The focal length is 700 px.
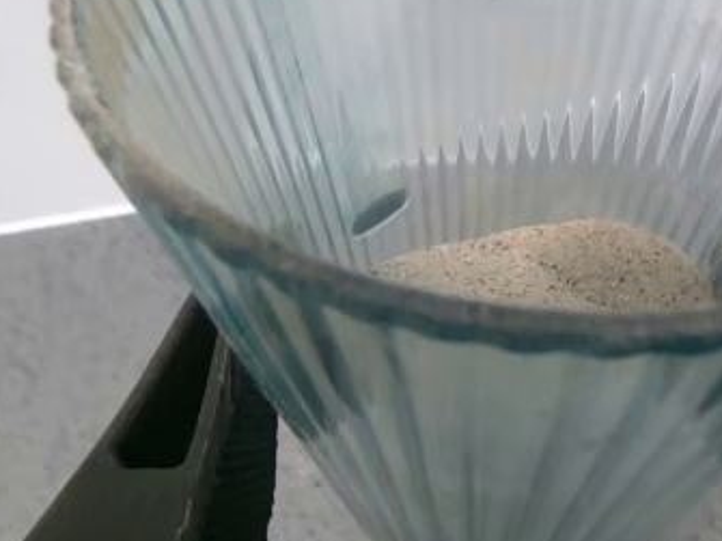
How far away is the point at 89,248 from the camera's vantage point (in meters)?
0.417

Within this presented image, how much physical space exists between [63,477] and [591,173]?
0.951 feet

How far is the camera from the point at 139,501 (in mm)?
76

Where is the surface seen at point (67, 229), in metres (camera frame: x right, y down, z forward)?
(-0.171, -0.024, 0.435)

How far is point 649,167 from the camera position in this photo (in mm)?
130

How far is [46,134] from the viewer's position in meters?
0.382

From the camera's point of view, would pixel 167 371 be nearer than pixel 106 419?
Yes

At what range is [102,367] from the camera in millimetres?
363

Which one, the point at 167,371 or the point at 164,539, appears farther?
the point at 167,371

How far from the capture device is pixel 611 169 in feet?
0.449

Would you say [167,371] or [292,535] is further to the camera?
[292,535]

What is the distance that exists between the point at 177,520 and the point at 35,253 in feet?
1.314

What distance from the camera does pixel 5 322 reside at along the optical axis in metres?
0.408

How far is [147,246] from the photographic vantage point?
1.314 ft

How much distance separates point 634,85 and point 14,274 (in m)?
0.395

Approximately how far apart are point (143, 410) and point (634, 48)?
99 millimetres

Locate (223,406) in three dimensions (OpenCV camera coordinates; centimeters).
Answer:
(-1.6, 1.6, 8.6)

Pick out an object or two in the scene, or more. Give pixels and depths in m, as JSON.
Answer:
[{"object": "cup", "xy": [565, 182], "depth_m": 0.145}]
